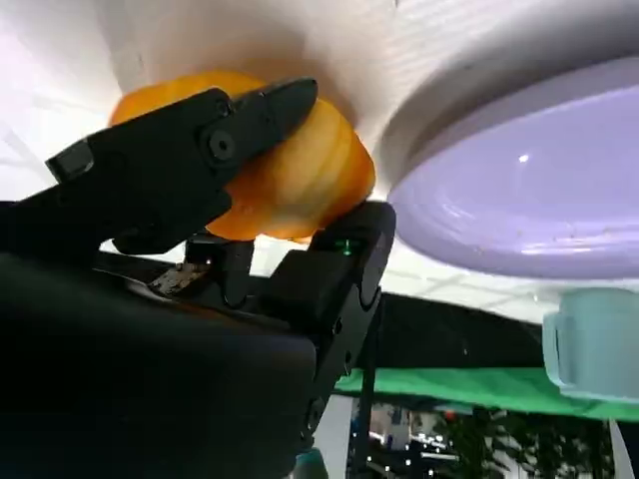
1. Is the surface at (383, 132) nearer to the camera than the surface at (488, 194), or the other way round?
The surface at (383, 132)
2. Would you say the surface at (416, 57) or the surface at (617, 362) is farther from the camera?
The surface at (617, 362)
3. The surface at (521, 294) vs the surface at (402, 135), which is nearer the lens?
The surface at (402, 135)
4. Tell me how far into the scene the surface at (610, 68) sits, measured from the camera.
About 100 mm
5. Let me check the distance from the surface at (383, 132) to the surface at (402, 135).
About 9 mm
